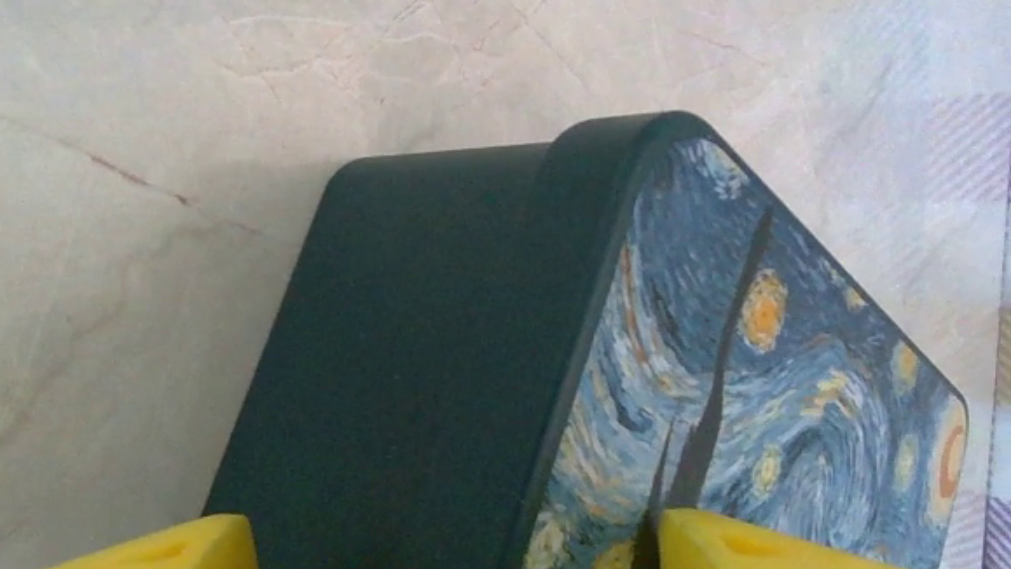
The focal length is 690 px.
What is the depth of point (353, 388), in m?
0.106
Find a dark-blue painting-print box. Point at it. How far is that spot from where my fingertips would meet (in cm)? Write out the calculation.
Where the fingertips would meet: pixel (449, 549), depth ≈ 9.3 cm
Dark-blue painting-print box: pixel (502, 323), depth ≈ 8.6 cm
Forward = object depth - fingertip depth = 8.6 - 9.3 = -0.7 cm
Right of the fingertips ≈ 0.6 cm
Down from the fingertips ≈ -3.1 cm
Straight-line distance = sqrt(forward^2 + right^2 + down^2) = sqrt((-0.7)^2 + 0.6^2 + (-3.1)^2) = 3.2 cm
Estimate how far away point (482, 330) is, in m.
0.089
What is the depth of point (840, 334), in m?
0.123
